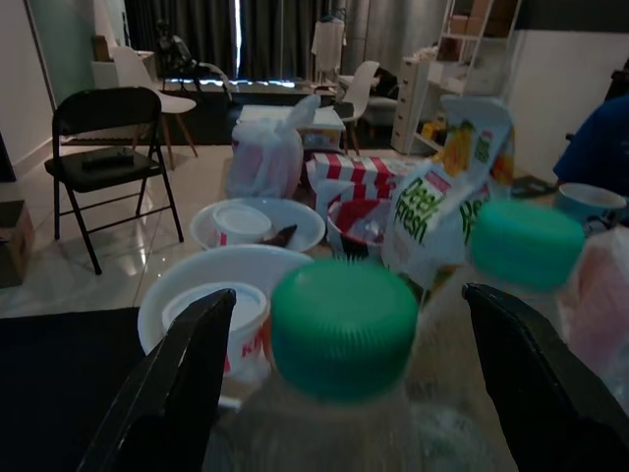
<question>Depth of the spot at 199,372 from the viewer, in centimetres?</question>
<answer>8.0 cm</answer>
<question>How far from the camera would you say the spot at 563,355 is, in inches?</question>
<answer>3.0 in</answer>
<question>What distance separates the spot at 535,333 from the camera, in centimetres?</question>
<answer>7.7 cm</answer>
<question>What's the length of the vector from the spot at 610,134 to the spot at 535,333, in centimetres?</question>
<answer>120.0 cm</answer>
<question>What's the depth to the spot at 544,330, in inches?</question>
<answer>3.1 in</answer>
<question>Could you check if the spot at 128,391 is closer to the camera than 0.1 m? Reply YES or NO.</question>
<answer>YES</answer>
